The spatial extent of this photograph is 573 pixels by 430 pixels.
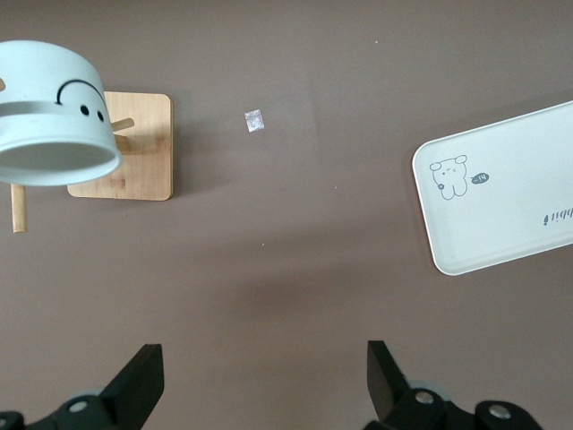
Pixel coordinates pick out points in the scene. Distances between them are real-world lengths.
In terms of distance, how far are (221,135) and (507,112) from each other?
0.44 m

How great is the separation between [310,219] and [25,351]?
1.740 ft

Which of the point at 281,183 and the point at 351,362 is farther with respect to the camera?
the point at 351,362

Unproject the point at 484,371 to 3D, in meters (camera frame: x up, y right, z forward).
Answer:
(-0.262, 0.337, 0.592)

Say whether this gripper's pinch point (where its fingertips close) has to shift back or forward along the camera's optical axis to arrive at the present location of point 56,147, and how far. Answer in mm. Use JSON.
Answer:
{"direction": "forward", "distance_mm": 132}

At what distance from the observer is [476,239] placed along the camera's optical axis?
559mm

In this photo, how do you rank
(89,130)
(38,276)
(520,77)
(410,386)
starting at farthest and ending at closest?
(38,276) > (520,77) > (89,130) > (410,386)

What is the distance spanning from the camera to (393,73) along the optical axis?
52.3 centimetres

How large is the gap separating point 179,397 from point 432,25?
2.381 ft

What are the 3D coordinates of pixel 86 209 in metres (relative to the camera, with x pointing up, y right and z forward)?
(0.016, -0.324, 0.549)

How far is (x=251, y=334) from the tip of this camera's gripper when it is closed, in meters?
0.44

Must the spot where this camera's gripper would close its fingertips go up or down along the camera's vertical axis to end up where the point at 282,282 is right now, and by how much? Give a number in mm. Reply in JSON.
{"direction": "down", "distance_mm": 42}

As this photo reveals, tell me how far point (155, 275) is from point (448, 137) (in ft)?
1.68

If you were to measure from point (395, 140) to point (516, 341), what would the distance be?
1.318ft

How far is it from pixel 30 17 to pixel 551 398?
1039 millimetres

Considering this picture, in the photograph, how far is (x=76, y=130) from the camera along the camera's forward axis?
25.2 cm

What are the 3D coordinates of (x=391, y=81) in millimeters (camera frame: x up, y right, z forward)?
(209, 155, 524)

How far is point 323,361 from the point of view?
0.59 meters

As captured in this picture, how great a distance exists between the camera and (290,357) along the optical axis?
58.6cm

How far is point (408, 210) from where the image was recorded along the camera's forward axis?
552 mm

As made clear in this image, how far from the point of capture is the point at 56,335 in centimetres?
57.9

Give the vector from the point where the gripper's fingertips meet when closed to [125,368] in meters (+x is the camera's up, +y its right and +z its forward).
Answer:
(0.007, -0.050, -0.037)

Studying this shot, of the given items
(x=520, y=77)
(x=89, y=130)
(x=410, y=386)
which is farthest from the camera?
(x=520, y=77)

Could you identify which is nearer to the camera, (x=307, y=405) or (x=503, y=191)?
(x=503, y=191)

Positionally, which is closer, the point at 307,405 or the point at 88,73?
the point at 88,73

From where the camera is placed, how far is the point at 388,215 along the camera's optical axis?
0.55 metres

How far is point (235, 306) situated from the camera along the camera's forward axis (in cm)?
57.3
